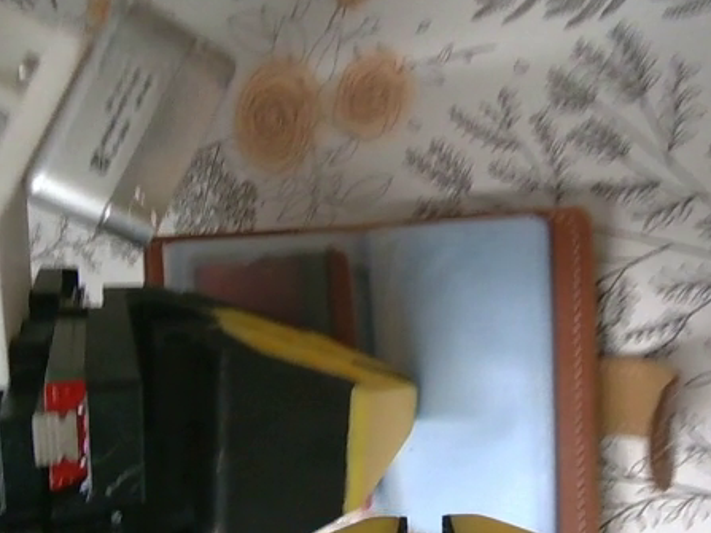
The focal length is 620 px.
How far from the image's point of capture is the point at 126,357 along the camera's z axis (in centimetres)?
11.6

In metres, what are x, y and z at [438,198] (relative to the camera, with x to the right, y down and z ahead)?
(0.026, -0.021, 0.194)

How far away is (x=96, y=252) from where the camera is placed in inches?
11.78

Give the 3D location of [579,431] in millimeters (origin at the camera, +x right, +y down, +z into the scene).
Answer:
(60, 44, 159)

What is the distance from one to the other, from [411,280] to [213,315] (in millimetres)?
58

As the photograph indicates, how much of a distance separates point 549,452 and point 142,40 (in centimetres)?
13.6

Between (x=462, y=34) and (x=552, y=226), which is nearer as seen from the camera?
(x=552, y=226)

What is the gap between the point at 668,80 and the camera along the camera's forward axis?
0.154 m

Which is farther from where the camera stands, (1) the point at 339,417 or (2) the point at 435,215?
(2) the point at 435,215

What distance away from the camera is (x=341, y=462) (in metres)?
0.152

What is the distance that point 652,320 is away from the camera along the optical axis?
157 mm

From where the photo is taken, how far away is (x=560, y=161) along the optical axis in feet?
0.561

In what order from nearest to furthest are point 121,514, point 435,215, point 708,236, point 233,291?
1. point 121,514
2. point 708,236
3. point 435,215
4. point 233,291

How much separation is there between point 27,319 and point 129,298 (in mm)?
23

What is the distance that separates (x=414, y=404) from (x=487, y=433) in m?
0.023

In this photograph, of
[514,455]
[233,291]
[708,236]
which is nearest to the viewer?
[708,236]

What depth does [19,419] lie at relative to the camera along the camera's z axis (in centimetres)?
10.4

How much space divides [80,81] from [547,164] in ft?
0.386

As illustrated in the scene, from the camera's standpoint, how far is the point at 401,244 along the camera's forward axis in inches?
7.48

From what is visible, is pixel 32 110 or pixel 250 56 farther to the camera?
pixel 250 56

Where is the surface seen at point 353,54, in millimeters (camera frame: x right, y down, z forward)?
(0, -70, 211)

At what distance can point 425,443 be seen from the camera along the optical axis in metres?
0.186
